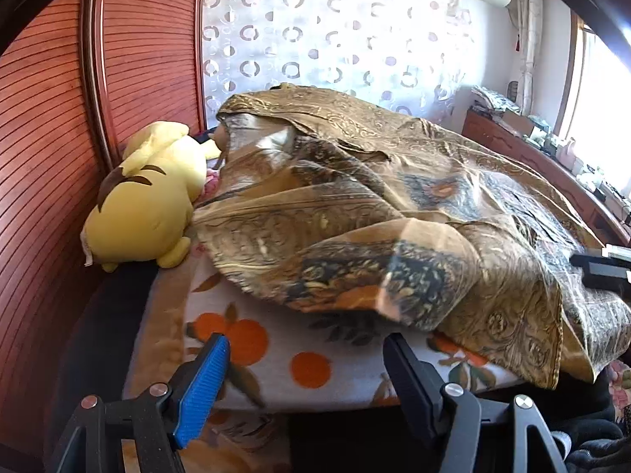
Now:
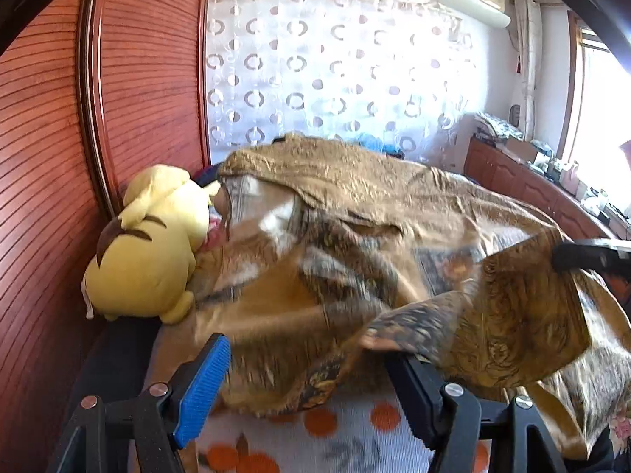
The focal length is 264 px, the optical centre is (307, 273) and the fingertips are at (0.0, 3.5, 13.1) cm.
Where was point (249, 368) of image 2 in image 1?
[242, 240]
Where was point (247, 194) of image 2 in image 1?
[245, 127]
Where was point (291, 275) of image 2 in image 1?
[284, 177]
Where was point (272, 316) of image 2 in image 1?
[267, 197]
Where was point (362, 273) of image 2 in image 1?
[350, 174]
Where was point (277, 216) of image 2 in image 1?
[273, 140]
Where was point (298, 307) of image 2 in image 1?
[291, 191]
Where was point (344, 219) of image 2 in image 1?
[334, 145]
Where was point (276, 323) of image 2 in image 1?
[270, 200]
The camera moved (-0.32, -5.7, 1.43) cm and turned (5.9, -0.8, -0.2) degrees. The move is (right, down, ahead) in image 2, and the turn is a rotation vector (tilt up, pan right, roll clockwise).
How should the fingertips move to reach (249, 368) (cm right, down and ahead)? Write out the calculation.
In image 1: (242, 240)
Lens distortion: small
With the camera's turn undone = (242, 240) rotated by (-5.9, 0.8, 0.2) degrees = (246, 267)
Disparity in y = 267 − 368 = -101 px
Pixels from centre = 267 − 273 = -6 px
Depth = (focal length × move down − pixels from centre × move ahead) ÷ disparity = (264 × (-5.7) − (-6) × 1.43) ÷ (-101) = (-1504.8 − (-8.58)) ÷ (-101) = -1496.22 ÷ (-101) = 14.8 cm
Right of the camera ≈ -3.5 cm
Down from the camera ≈ 5.7 cm
Offset = (right, down, depth) − fingertips = (-3.5, 5.7, 14.8) − (0.0, 3.5, 13.1) = (-3.5, 2.2, 1.7) cm
Is that point where the fingertips would close? no
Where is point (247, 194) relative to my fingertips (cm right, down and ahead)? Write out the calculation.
In image 1: (245, 127)
Lens distortion: too large to triangulate
Depth ≈ 27.0 cm
Right of the camera ≈ -6.5 cm
Down from the camera ≈ -8.4 cm
Offset = (right, down, depth) − fingertips = (-6.5, -8.4, 27.0) − (0.0, 3.5, 13.1) = (-6.5, -11.9, 13.9) cm
Is that point where the fingertips would close? no
